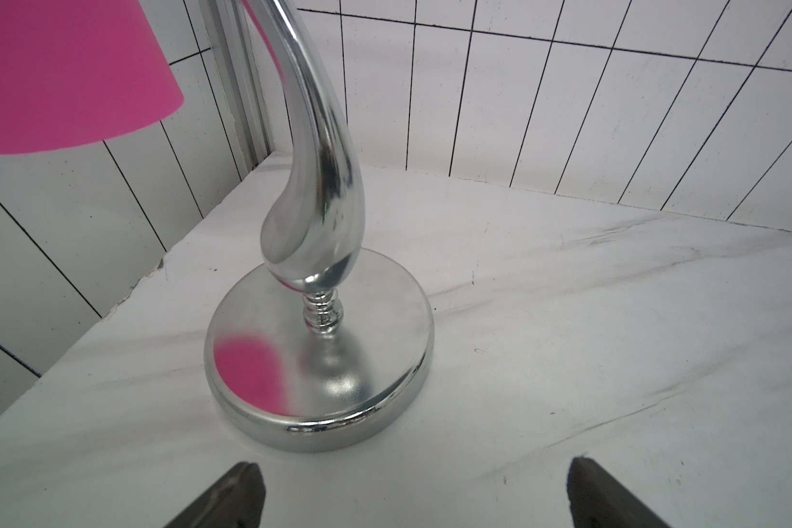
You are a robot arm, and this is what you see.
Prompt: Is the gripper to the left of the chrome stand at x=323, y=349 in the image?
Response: no

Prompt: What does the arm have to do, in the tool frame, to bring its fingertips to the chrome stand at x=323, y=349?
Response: left by 4.6 cm / down by 3.2 cm / forward by 9.7 cm

